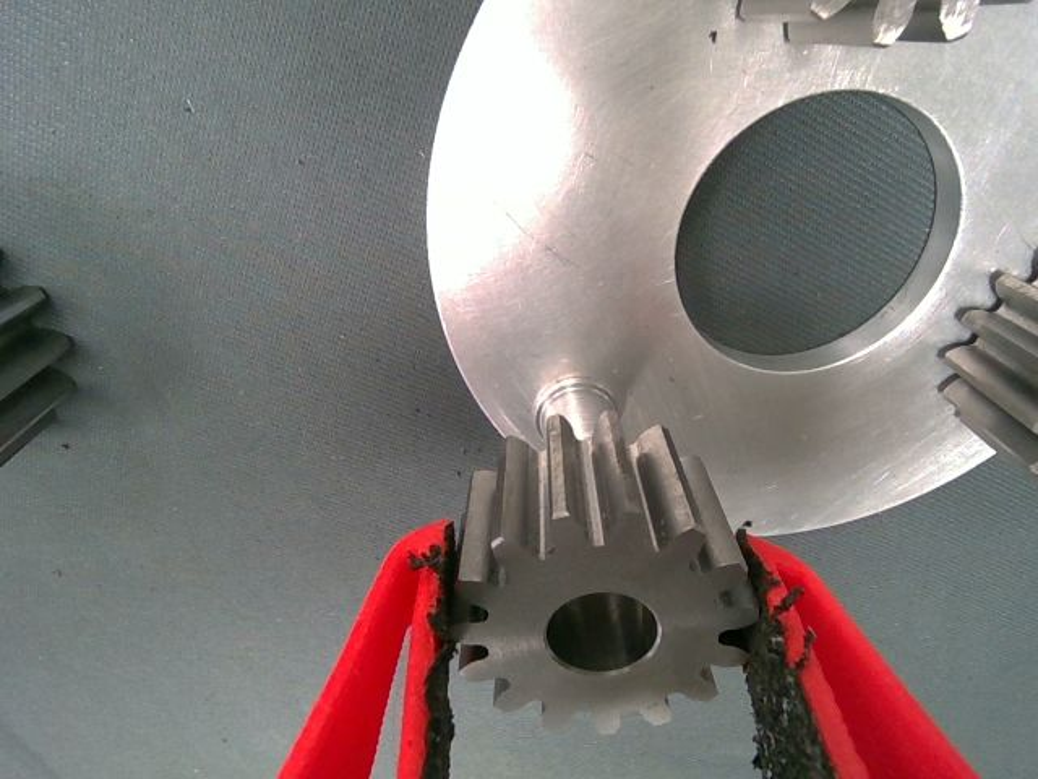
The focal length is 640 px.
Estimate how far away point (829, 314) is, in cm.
12.8
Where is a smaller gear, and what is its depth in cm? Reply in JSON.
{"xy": [604, 583], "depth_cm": 8.1}
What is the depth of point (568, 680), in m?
0.088
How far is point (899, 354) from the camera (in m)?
0.128
